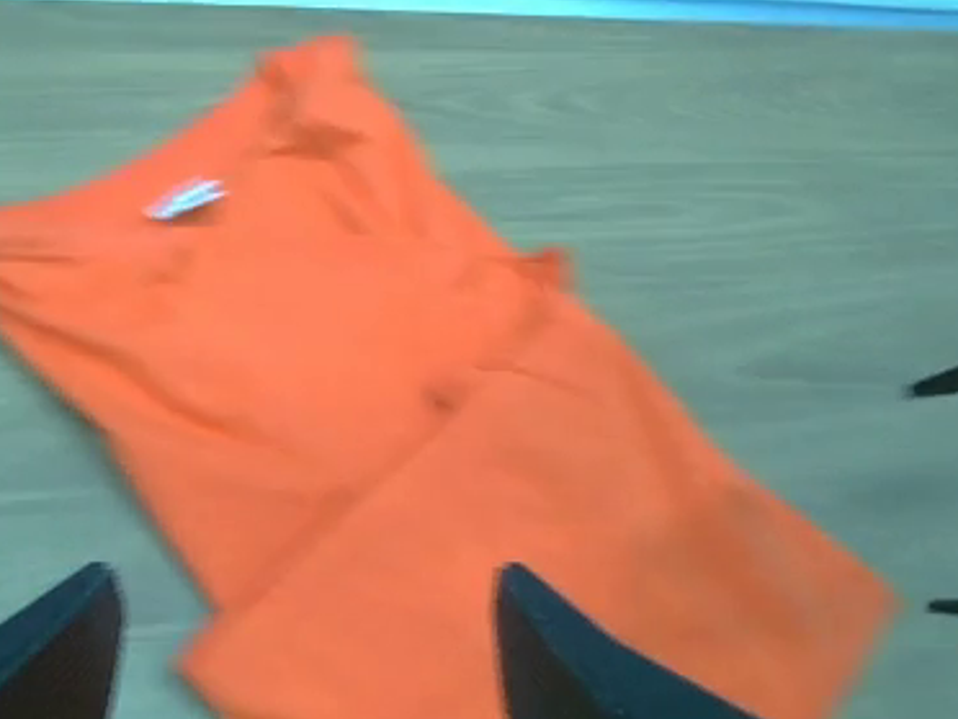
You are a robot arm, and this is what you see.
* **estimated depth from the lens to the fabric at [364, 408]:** 43.8 cm
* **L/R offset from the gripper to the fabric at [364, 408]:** 1.5 cm to the right
